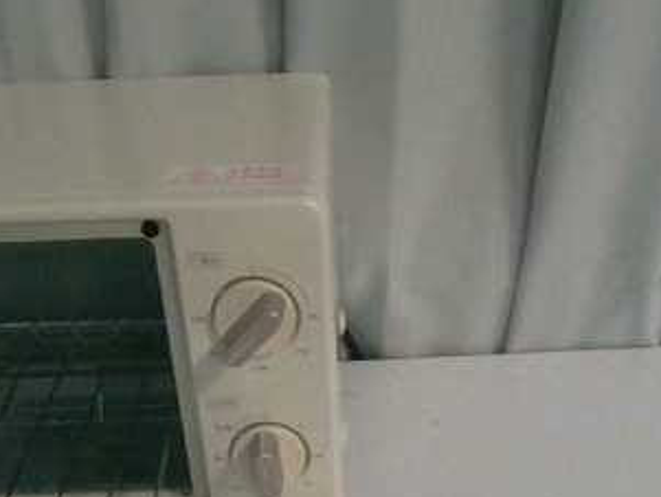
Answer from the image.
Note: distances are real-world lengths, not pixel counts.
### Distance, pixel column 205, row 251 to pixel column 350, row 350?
283mm.

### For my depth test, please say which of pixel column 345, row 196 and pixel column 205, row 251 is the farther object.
Pixel column 345, row 196.

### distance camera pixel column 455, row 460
521mm.

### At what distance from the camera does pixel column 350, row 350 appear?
623mm.

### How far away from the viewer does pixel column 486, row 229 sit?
580mm.

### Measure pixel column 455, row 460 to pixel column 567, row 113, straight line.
217mm.

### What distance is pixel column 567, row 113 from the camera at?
523mm.

